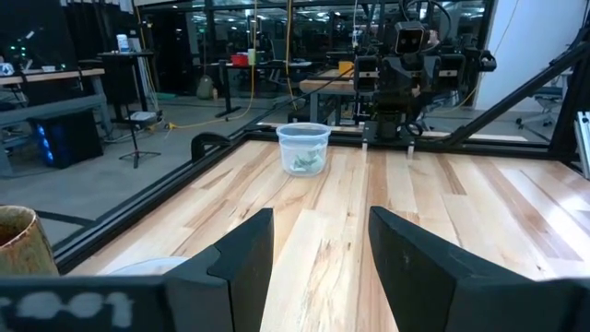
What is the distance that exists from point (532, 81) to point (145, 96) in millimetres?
4201

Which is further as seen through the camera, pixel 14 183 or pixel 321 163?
pixel 14 183

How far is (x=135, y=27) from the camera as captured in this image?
3870 millimetres

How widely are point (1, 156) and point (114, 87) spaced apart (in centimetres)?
123.9

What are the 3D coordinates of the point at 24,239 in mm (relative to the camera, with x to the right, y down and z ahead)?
(-201, 52, 218)

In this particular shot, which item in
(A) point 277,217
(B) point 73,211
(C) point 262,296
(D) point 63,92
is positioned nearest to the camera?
(C) point 262,296

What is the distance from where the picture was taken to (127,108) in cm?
334.7

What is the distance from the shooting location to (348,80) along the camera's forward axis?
1954 mm

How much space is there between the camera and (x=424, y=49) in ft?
1.779

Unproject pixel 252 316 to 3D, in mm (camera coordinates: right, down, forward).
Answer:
(-11, 37, 75)

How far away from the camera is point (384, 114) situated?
71.1cm

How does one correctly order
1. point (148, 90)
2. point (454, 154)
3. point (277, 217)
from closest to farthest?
point (277, 217), point (454, 154), point (148, 90)

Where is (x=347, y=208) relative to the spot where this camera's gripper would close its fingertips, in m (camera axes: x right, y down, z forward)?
(0.068, 0.043, 0.362)

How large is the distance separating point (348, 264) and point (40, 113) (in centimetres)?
339.3

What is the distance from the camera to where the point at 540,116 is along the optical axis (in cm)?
365.3

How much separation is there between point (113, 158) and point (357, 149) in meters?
3.073

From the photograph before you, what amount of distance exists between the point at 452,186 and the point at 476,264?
0.529 metres

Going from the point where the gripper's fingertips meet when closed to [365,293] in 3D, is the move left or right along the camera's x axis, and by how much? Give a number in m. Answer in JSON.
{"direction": "right", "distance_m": 0.061}

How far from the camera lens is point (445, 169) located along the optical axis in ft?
1.995

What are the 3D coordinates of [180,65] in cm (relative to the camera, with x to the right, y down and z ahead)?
(-182.1, -160.4, 461.2)

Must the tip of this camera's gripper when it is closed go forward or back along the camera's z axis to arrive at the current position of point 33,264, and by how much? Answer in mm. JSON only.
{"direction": "forward", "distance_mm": 115}

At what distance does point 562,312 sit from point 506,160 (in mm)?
750

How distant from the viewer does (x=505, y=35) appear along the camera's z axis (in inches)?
144.69

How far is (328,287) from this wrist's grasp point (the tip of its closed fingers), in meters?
0.235

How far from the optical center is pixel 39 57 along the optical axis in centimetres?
288.7

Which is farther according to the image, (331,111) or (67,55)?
(67,55)

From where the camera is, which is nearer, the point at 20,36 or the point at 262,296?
the point at 262,296
